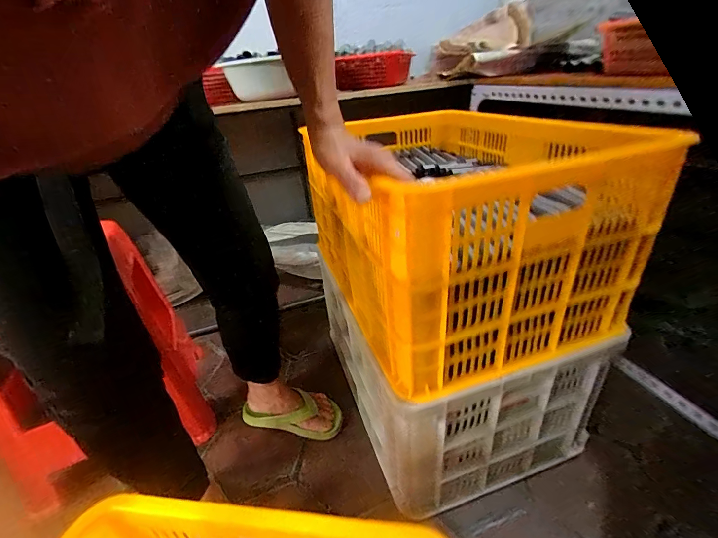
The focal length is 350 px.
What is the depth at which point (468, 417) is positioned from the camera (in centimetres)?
53.2

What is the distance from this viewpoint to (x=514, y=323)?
48.7 cm

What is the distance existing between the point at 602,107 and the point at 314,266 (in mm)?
973

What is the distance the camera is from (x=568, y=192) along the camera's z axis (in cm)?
57.1

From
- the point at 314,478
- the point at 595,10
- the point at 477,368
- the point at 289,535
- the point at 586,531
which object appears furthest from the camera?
the point at 595,10

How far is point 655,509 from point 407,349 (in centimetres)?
55.1

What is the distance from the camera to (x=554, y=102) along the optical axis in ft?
2.629

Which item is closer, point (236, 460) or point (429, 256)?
point (429, 256)

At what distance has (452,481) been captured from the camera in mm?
616

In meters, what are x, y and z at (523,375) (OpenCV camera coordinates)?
(0.240, 0.155, 0.505)

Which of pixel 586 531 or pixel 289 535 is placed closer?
pixel 289 535

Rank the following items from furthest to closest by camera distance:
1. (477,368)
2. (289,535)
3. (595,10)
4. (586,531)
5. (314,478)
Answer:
(595,10), (314,478), (586,531), (477,368), (289,535)

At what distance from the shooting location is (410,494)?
2.075ft

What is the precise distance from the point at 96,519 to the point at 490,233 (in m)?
0.548

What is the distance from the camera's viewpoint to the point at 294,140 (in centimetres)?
150.7

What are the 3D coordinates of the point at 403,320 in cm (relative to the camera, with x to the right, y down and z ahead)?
(5.6, 6.6, 43.8)

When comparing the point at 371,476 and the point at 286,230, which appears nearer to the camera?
the point at 371,476

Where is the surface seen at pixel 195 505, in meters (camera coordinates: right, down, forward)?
(-0.182, 0.264, 0.388)

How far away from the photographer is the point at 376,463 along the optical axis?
2.387ft

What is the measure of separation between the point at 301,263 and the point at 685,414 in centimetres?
113.6

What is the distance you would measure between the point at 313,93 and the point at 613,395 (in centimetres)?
82.3

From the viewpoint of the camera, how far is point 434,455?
1.733 feet

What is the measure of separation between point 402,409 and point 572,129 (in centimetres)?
51.8
